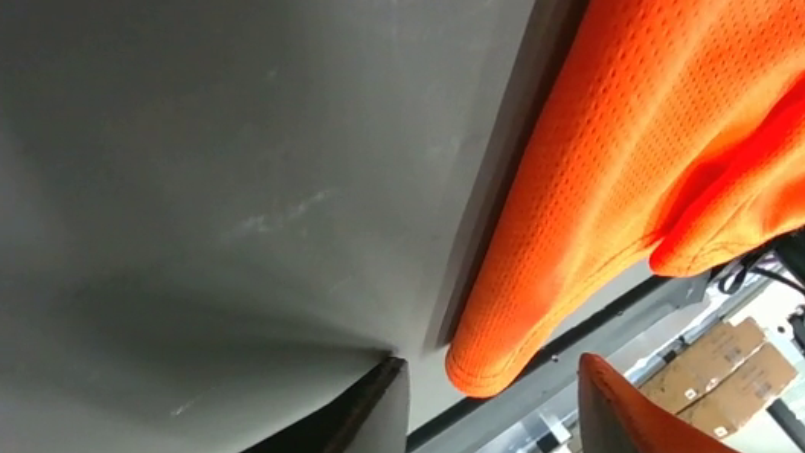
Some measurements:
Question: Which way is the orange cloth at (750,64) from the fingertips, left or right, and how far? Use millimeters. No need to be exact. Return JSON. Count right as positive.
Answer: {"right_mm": 45}

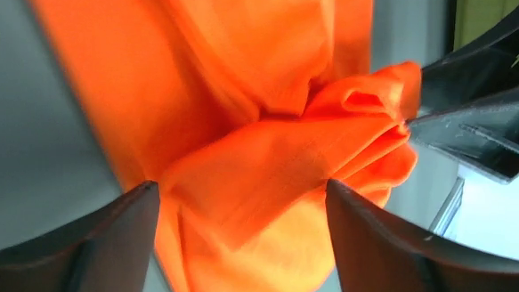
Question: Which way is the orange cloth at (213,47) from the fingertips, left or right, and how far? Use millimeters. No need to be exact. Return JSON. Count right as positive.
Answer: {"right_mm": -13}

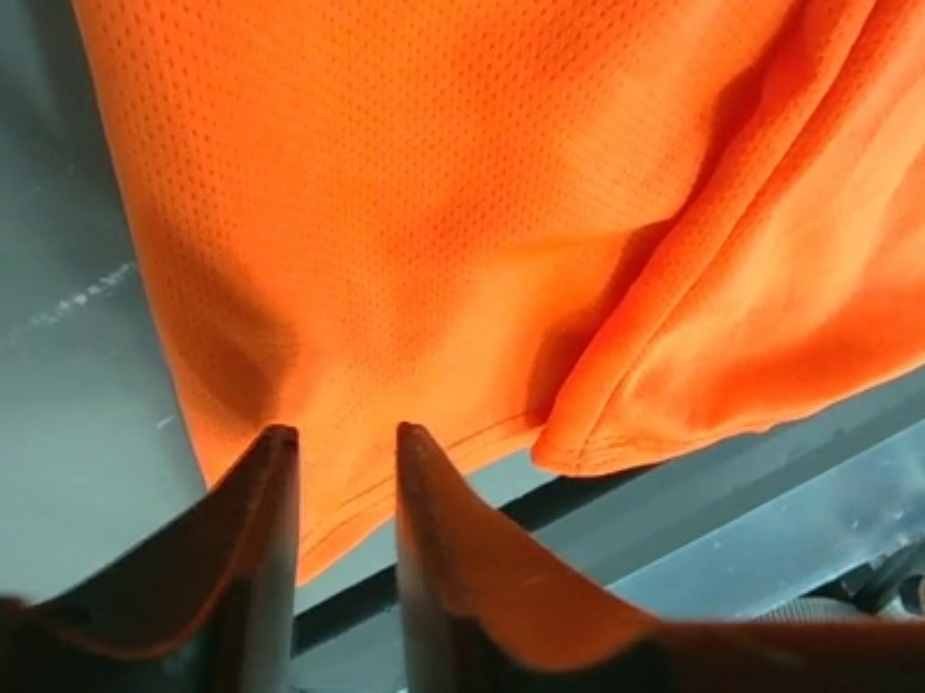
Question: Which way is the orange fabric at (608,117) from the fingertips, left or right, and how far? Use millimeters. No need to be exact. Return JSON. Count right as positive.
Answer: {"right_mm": 36}

